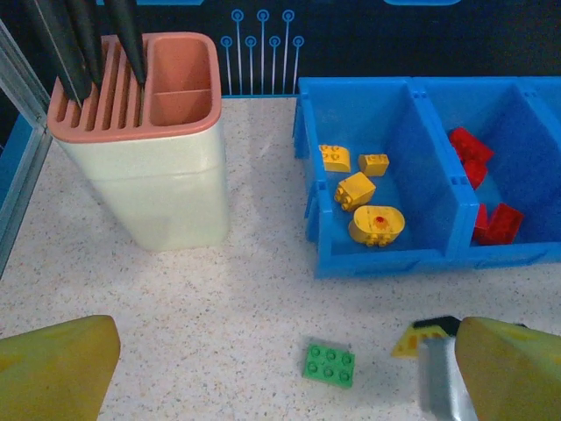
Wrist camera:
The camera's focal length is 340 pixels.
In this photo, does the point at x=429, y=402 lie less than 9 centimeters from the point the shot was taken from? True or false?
False.
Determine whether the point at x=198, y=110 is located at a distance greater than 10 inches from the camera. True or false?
True.
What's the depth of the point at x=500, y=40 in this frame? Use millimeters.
Around 555 millimeters.
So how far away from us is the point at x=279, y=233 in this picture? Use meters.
Around 0.44 meters.
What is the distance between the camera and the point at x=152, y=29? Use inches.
Around 19 inches.
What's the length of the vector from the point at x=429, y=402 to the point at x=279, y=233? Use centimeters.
Around 28 centimeters.
